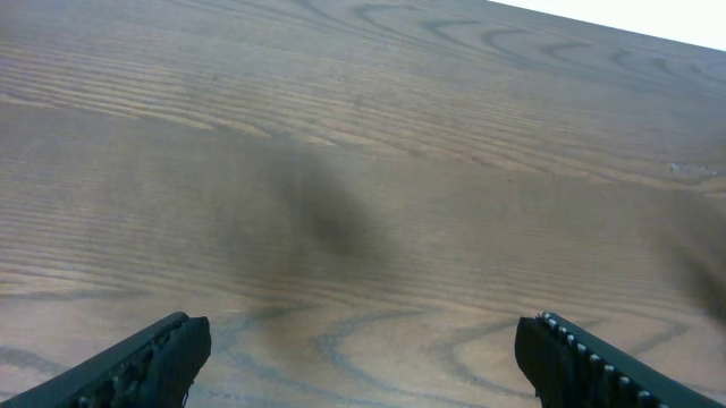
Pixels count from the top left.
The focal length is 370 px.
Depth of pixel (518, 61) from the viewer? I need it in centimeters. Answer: around 56.2 cm
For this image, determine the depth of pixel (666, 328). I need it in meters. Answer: around 0.398 m
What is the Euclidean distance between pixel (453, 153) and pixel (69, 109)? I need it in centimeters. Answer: around 42.3 cm
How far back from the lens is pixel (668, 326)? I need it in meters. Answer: around 0.400 m
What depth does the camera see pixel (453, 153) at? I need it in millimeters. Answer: around 452 mm
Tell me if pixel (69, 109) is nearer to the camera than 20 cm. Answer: no
